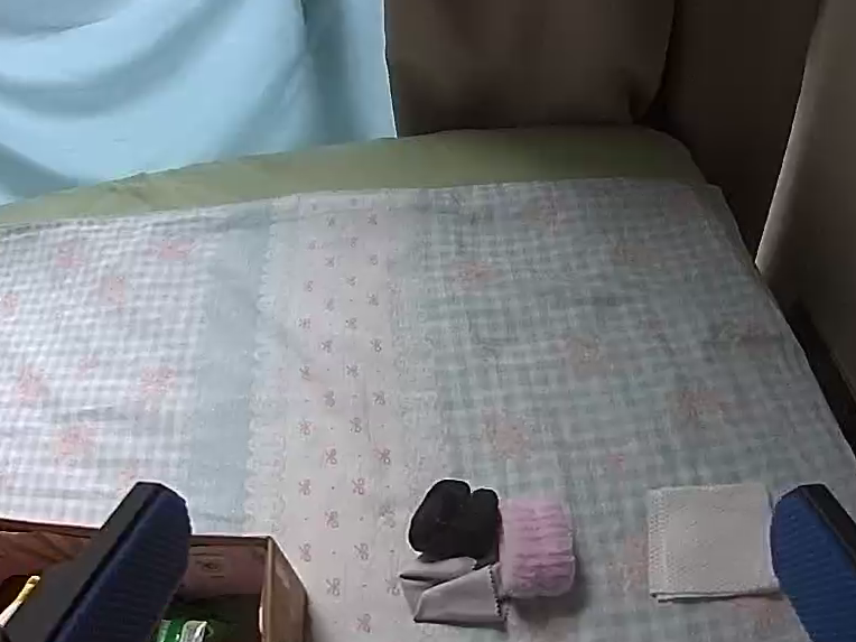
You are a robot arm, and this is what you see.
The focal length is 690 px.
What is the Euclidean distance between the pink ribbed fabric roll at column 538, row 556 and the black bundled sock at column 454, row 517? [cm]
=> The distance of the pink ribbed fabric roll at column 538, row 556 from the black bundled sock at column 454, row 517 is about 7.4 centimeters.
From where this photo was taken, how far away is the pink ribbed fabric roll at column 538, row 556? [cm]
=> The depth of the pink ribbed fabric roll at column 538, row 556 is 47.8 centimeters.
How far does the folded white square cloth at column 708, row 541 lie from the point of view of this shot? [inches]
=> From the lens, the folded white square cloth at column 708, row 541 is about 20.0 inches away.
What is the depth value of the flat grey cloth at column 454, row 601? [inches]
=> The flat grey cloth at column 454, row 601 appears at a camera distance of 19.1 inches.
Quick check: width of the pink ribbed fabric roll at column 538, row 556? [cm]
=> The pink ribbed fabric roll at column 538, row 556 measures 5.5 centimeters across.
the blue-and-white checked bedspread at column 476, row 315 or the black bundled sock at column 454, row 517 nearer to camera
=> When the blue-and-white checked bedspread at column 476, row 315 and the black bundled sock at column 454, row 517 are compared by distance to the camera, the closer is the black bundled sock.
